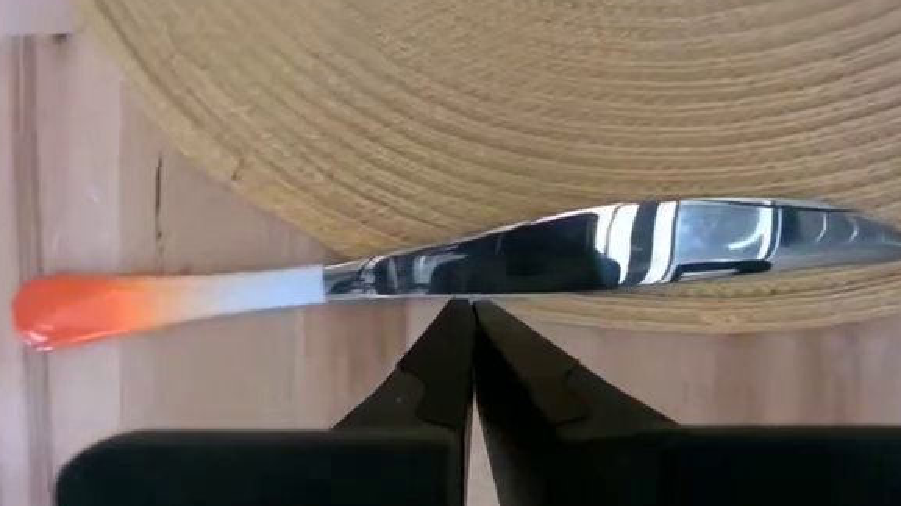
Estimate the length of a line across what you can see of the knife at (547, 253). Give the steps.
True size ≈ 22.3 cm
Edges: (15, 309), (873, 219)
Apparent size = √((873 − 15)² + (309 − 219)²) = 863 px
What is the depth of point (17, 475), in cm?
15.5
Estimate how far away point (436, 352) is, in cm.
7.9
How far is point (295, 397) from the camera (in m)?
0.139
